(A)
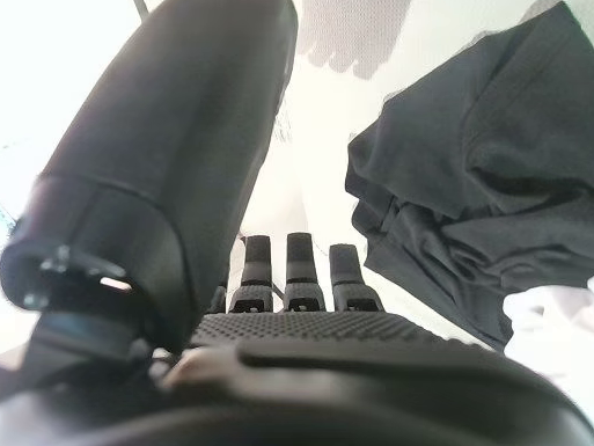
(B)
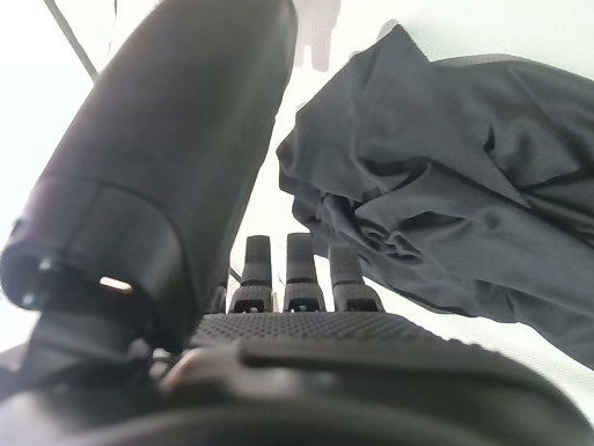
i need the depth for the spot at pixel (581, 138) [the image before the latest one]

~24.5 centimetres.

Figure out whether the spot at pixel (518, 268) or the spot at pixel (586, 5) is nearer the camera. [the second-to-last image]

The spot at pixel (586, 5).

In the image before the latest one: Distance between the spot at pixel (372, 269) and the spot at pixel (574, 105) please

~34.7 centimetres.

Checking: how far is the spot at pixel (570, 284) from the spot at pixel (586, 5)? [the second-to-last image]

~18.7 centimetres.

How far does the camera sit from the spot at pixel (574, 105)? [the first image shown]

~24.6 centimetres.

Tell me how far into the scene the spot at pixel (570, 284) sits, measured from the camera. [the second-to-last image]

~28.1 centimetres.

